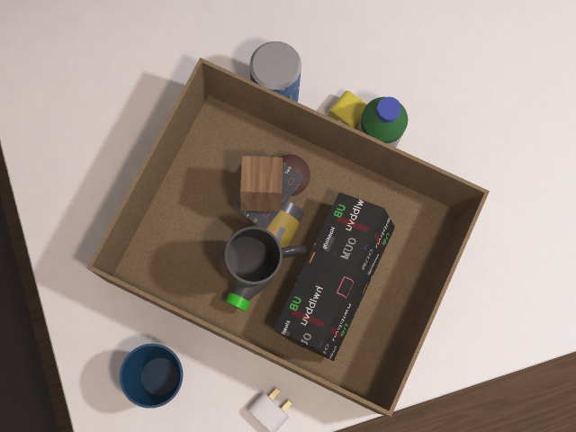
closer one? the bottle near (x=384, y=120) / the spot at (x=95, y=34)

The bottle near (x=384, y=120)

I'd like to know the distance between the block near (x=261, y=184) and the mug near (x=254, y=256).

101 mm

What is the distance between the camera and the block near (x=261, y=184)?

980 mm

distance from camera to the charger near (x=269, y=411)?

1020 mm

Quick one: depth of the spot at (x=349, y=318)?

1031 mm

